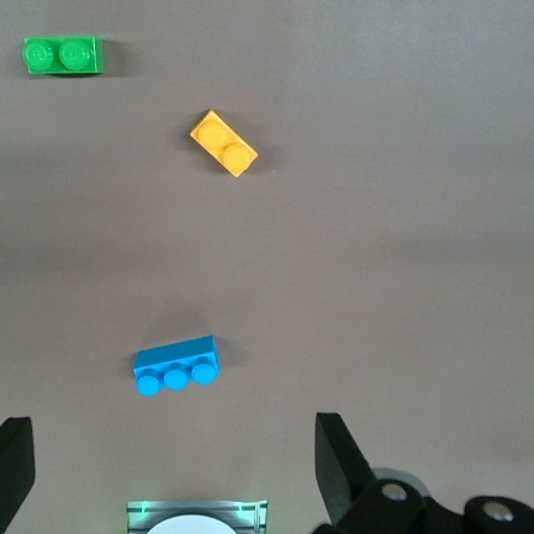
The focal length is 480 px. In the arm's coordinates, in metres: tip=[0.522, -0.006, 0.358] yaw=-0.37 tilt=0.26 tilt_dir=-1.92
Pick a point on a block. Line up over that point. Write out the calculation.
Block: pixel (212, 133)
Where the gripper would land: (194, 183)
Gap right in the picture ~ 0.020 m
Gap up in the picture ~ 0.057 m
Picture right, in the arm's axes = (cos(yaw), sin(yaw)) = (cos(-0.37), sin(-0.37)) = (0.932, -0.362)
Picture up, in the arm's axes = (-sin(yaw), cos(yaw)) = (0.362, 0.932)
Move = gap right * picture right + gap up * picture up = 0.020 * (0.932, -0.362) + 0.057 * (0.362, 0.932) = (0.039, 0.046) m
Target = tip + move = (0.522, -0.006) + (0.039, 0.046) = (0.561, 0.040) m
Length of the move = sqrt(0.039**2 + 0.046**2) = 0.060 m
Lined up before the move (within 0.02 m)? 0.060 >= 0.02, so no
